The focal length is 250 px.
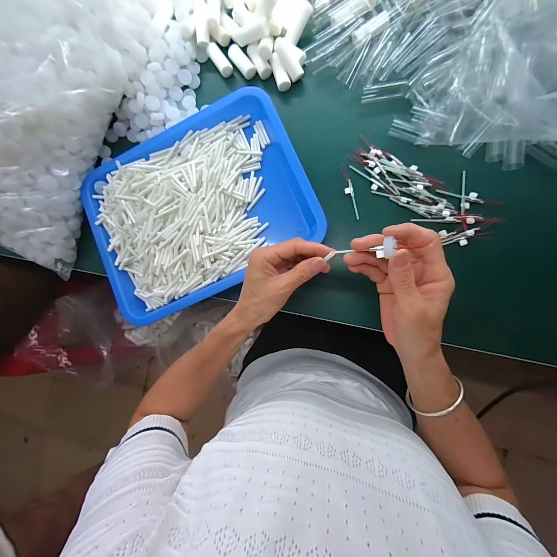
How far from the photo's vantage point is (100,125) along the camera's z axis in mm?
388

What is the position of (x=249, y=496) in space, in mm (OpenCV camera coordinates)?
(-23, 173, 200)

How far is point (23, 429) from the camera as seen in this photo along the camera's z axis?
1.29m

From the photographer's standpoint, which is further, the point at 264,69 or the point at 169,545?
the point at 264,69

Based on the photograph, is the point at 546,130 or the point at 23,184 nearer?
the point at 546,130

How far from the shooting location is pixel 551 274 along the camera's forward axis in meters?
0.35

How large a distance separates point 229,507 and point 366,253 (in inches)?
9.45

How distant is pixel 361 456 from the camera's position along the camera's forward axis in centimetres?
24.2

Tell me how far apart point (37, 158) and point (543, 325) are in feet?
2.46

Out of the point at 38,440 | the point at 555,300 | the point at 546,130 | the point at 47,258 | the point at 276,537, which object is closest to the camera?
the point at 276,537

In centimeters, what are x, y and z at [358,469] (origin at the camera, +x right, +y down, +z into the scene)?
(7.4, 17.5, 23.1)

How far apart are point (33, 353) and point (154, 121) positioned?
79.0 cm

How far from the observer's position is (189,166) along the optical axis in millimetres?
377

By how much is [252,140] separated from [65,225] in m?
0.32

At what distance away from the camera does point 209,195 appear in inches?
14.58

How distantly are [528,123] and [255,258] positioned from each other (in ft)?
1.26

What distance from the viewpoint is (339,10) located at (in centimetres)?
35.7

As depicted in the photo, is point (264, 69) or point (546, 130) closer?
point (546, 130)

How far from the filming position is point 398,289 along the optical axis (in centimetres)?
22.7

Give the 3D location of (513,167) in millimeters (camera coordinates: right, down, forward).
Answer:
(300, -142, 321)

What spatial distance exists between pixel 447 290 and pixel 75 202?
519 mm

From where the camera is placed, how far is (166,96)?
0.40m

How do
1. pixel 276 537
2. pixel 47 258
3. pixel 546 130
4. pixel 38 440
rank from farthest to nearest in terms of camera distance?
1. pixel 38 440
2. pixel 47 258
3. pixel 546 130
4. pixel 276 537
